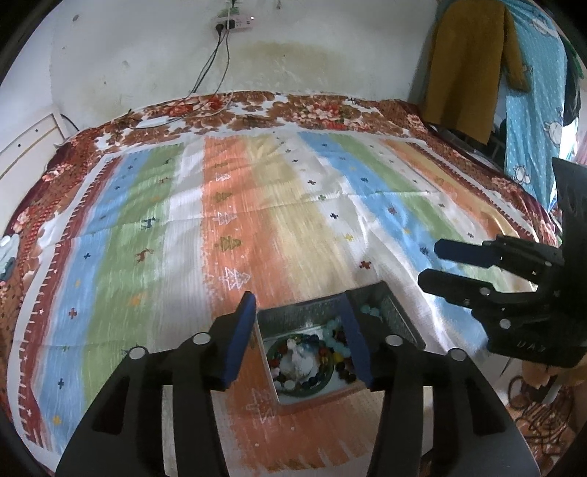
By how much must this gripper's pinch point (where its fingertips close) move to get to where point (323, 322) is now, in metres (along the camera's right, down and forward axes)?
(0.029, 0.055, 0.111)

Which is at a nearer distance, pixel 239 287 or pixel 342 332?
pixel 342 332

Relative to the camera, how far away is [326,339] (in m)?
0.23

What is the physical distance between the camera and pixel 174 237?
323mm

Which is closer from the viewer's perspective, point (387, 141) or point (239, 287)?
point (239, 287)

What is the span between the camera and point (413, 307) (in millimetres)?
265

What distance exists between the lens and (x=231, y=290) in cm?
27.1

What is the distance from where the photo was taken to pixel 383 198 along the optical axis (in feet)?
1.53

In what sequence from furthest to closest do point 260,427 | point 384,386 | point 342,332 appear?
point 342,332
point 260,427
point 384,386

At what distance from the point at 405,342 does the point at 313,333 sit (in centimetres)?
18.1

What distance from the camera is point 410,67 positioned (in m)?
0.94

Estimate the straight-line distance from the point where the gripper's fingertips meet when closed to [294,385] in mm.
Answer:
117

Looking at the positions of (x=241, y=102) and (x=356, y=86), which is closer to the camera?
(x=241, y=102)

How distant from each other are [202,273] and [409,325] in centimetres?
25.4

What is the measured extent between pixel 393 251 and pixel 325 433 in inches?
11.40

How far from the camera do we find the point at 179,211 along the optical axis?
0.37 meters

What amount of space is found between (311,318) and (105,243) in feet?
1.21

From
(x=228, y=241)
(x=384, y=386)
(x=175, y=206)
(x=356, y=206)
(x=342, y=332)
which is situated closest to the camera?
(x=384, y=386)

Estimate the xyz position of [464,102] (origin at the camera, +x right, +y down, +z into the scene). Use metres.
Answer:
(0.847, -0.712, 0.739)

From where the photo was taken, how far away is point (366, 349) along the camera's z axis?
73mm

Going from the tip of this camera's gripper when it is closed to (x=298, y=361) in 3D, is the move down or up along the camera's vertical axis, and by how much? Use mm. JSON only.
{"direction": "down", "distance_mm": 87}

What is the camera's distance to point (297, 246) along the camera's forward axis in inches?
13.50

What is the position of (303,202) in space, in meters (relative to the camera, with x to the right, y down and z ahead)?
(0.011, -0.075, 0.420)

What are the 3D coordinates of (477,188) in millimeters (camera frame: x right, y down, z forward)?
(667, -200, 624)

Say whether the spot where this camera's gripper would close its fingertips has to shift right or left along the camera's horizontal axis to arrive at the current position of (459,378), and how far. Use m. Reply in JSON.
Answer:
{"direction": "right", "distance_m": 0.053}

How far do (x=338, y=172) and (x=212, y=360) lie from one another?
0.51m

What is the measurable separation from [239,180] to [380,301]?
37.0cm
